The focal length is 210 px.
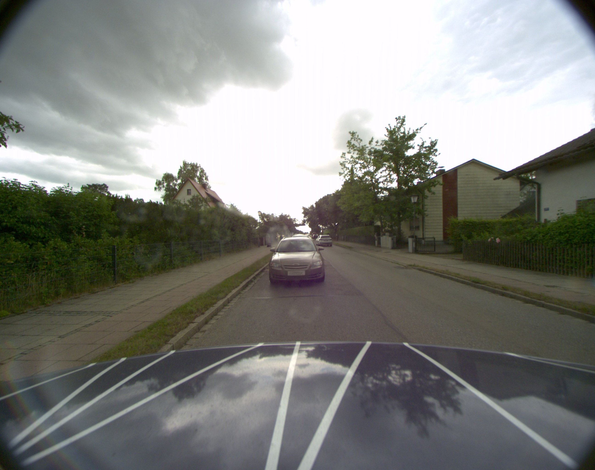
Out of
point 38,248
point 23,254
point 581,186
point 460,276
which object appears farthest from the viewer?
point 581,186

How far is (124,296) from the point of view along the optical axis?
5.30m

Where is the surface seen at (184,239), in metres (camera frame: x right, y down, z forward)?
(-5.39, 0.11, 9.84)

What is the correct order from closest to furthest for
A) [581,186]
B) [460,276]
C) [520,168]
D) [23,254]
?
[23,254] < [460,276] < [581,186] < [520,168]

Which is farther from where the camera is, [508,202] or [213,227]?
[508,202]

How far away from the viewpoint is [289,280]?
5.74 metres

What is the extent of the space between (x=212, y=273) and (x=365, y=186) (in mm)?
16372

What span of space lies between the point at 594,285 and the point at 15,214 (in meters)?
14.7

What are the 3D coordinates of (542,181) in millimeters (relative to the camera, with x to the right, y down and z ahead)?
(12705, -2921, 10903)

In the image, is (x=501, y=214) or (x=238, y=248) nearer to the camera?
(x=238, y=248)

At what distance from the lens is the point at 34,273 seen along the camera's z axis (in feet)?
17.2

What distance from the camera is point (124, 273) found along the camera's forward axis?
6.14 metres

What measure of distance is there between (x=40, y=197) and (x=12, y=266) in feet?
8.36

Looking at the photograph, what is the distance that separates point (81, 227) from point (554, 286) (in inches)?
534

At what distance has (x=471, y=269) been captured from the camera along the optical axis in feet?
28.7

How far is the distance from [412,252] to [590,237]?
9.38 meters

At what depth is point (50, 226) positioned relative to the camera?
18.4 feet

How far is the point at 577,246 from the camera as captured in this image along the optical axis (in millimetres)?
5994

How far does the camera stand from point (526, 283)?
618cm

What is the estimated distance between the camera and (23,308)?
12.7ft

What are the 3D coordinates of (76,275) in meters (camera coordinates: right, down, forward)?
(-5.27, 0.91, 4.95)

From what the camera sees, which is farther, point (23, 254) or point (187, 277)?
point (187, 277)

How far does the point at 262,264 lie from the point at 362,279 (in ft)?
17.0
